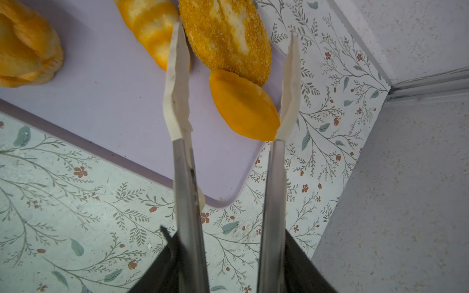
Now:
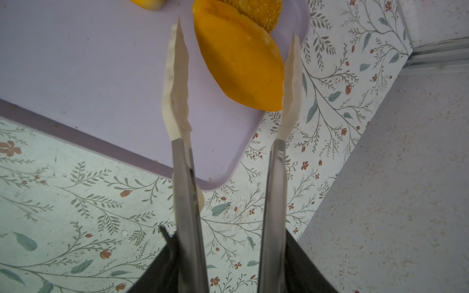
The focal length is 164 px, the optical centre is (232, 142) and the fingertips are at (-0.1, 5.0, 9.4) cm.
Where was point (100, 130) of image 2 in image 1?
[140, 158]
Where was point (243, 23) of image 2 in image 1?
[242, 83]
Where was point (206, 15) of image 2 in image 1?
[218, 81]
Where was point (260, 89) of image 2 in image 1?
[257, 124]
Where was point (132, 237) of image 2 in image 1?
[155, 250]
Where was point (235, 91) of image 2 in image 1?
[239, 126]
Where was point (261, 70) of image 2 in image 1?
[256, 111]
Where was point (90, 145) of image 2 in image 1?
[132, 168]
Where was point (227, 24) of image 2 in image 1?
[231, 85]
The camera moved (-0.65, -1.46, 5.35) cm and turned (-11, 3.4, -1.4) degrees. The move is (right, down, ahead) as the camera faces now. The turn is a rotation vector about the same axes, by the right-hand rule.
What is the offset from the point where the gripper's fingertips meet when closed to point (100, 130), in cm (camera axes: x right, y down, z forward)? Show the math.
In image 1: (140, 158)
Lens distortion: small
Corrected for the turn = (140, 158) rotated by (11, -3.4, 1.4) degrees = (127, 124)
Disparity in x = 127 - 100 = 27 px
Pixels from centre = 127 - 232 = -105 px
Depth = (focal length · move right - pixels from centre · move ahead) / disparity = (164 · (-0.65) - (-105) · 5.35) / 27 = (-106.6 - (-561.75)) / 27 = 455.15 / 27 = 16.9 cm
Right of the camera = (x - centre x) · depth / focal length = (100 - 232) · 16.9 / 164 = -13.6 cm
Down from the camera = (y - centre y) · depth / focal length = (130 - 142) · 16.9 / 164 = -1.2 cm
Offset = (right, down, depth) - fingertips = (-13.6, -1.2, 16.9) - (-0.1, 5.0, 9.4) = (-13.5, -6.2, 7.5) cm
Between the fingers? no
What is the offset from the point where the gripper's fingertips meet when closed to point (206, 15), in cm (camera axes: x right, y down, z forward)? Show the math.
In image 1: (218, 81)
Lens distortion: small, but non-square pixels can throw off triangulation
Depth by eye ≈ 12.9 cm
Right of the camera ≈ -2.1 cm
Down from the camera ≈ -9.4 cm
Offset = (right, down, depth) - fingertips = (-2.1, -9.4, 12.9) - (-0.1, 5.0, 9.4) = (-2.0, -14.4, 3.5) cm
Between the fingers? no
